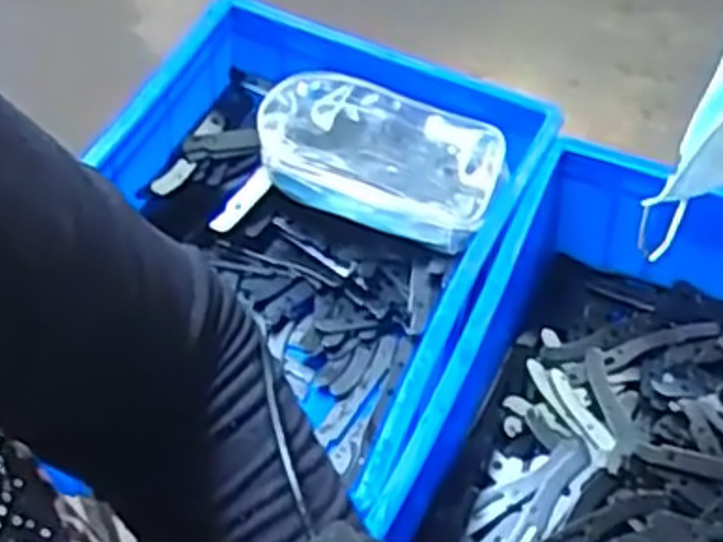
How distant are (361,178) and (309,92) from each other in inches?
3.72

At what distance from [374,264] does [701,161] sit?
35.9 cm

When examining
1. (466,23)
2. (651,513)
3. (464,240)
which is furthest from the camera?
(466,23)

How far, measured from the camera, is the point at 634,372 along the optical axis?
2.504 ft

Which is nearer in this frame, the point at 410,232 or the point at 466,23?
the point at 410,232

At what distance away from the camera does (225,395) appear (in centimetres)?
39.8

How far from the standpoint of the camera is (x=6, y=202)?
0.950 feet

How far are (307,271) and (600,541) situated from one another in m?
0.315

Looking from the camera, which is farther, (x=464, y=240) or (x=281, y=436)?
(x=464, y=240)

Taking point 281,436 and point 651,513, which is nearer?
point 281,436

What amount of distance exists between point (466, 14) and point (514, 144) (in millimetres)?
1289

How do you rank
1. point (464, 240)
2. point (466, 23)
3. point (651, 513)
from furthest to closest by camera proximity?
point (466, 23)
point (464, 240)
point (651, 513)

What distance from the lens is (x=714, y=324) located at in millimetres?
797

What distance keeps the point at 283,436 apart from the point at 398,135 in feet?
1.632

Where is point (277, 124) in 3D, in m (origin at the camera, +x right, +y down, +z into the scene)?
(-0.065, -0.113, 0.821)

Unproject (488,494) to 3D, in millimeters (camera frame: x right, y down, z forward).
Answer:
(84, 147, 693)

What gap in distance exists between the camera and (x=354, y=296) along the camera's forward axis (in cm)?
83.4

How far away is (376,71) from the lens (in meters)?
0.857

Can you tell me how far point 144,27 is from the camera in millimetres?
2165

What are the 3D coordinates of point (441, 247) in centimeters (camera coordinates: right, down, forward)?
(6.2, -1.8, 81.6)

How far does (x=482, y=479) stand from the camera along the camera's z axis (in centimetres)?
71.1

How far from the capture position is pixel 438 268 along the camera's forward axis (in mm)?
822

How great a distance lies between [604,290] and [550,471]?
0.211 metres
